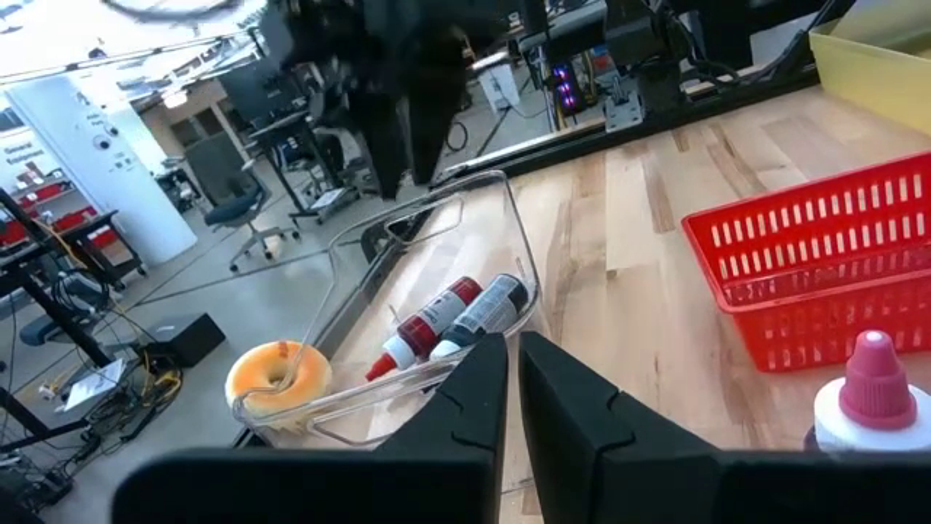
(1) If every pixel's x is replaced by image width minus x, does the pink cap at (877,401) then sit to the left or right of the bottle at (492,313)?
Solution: Left
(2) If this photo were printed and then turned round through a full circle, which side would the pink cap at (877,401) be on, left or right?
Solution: Right
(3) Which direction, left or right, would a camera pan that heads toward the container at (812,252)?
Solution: Right
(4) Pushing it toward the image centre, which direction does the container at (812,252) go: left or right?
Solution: Left
